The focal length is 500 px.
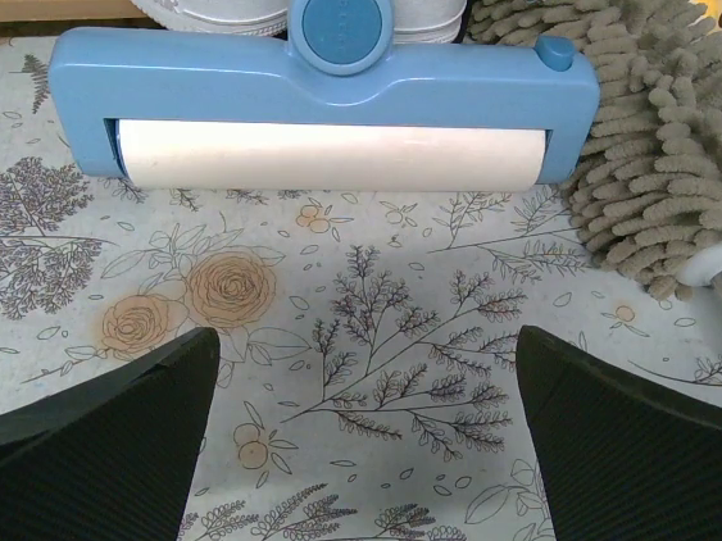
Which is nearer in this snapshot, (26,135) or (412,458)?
(412,458)

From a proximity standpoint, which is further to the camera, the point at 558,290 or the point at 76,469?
the point at 558,290

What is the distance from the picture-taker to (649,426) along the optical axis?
77 mm

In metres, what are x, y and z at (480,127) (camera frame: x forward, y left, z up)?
(0.212, -0.051, 0.061)

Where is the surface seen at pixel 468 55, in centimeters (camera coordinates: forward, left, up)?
(20.2, -4.4, 8.7)

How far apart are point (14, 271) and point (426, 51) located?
0.194 metres

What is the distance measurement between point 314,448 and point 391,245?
0.312ft

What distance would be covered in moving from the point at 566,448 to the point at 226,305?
144 millimetres

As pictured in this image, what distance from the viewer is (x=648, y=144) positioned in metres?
0.209

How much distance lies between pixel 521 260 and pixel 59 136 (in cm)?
23.4

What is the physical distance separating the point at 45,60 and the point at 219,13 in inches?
4.92

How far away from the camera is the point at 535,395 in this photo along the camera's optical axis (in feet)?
0.424

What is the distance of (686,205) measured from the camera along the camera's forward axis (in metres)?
0.192

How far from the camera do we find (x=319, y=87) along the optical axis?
0.196 meters

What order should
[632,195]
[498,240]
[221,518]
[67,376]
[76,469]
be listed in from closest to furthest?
[76,469] < [221,518] < [67,376] < [632,195] < [498,240]

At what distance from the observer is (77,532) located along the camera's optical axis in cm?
7.7

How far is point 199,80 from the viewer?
190 millimetres

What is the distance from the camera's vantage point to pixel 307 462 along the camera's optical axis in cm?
18.0

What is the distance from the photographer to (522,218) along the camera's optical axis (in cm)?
24.4

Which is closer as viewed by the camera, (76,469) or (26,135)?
(76,469)

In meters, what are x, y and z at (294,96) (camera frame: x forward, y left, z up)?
(0.196, 0.026, 0.068)

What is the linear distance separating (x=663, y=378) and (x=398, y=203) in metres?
0.139

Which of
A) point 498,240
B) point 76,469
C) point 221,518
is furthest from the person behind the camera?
point 498,240
